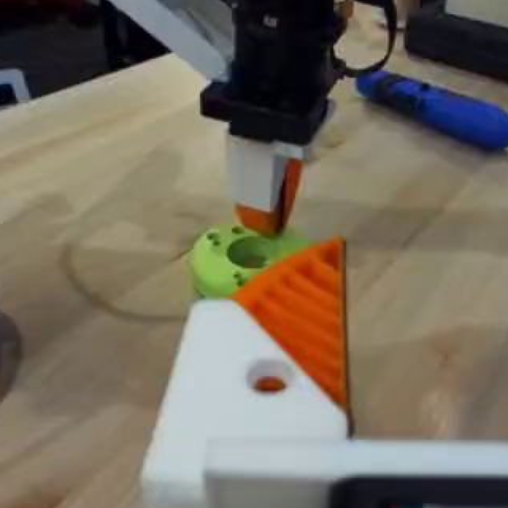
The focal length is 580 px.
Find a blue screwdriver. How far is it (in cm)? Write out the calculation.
Pixel: (475, 121)
Opposite edges: (437, 129), (450, 92)
Apparent size = √((450 − 437)² + (129 − 92)²) = 39 px
True size ≈ 4.3 cm
Depth = focal length × true size ÷ apparent size = 580 × 4.3 ÷ 39 = 63.9 cm
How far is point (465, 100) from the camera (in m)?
0.626
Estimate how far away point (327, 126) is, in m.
0.645
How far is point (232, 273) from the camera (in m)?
0.399
